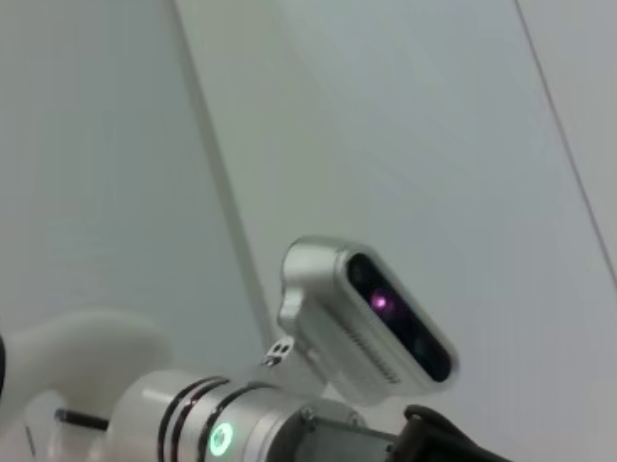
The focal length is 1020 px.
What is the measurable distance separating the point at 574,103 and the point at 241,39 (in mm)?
593

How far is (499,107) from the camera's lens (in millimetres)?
761

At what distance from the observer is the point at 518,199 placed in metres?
0.771

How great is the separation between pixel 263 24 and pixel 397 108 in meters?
0.289

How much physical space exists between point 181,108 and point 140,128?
0.064m

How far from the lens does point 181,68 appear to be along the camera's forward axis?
1.446 meters

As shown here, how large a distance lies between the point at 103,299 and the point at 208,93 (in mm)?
314

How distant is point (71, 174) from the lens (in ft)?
4.600

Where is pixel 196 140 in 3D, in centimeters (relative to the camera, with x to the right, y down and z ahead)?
(-15.8, -12.7, 143.0)

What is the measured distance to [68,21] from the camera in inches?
56.50

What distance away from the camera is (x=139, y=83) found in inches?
56.30

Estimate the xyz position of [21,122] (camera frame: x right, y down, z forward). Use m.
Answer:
(-0.399, -0.151, 1.404)

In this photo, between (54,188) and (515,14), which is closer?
(515,14)

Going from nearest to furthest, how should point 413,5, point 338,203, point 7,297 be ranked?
point 413,5 → point 338,203 → point 7,297

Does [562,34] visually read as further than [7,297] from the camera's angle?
No

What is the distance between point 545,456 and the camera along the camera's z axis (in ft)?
2.736

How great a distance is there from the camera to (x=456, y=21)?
0.780 m

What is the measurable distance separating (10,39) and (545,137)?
0.935 m

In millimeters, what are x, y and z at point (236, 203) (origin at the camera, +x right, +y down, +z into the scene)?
(-98, -38, 1386)

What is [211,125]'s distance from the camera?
1407 millimetres

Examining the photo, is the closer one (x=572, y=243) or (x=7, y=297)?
(x=572, y=243)

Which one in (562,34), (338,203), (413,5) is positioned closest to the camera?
(562,34)

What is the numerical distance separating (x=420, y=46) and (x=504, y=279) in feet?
0.658
